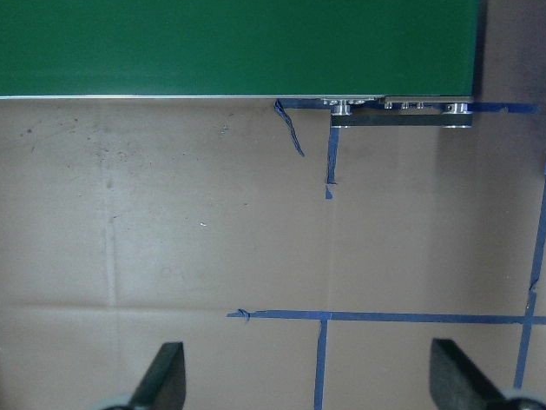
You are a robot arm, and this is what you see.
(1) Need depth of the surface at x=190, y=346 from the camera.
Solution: 48.5cm
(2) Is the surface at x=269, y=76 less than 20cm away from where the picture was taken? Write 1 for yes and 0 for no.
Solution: 0
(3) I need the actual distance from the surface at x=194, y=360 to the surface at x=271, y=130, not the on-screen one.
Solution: 28.9cm
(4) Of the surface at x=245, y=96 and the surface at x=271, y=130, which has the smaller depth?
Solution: the surface at x=245, y=96
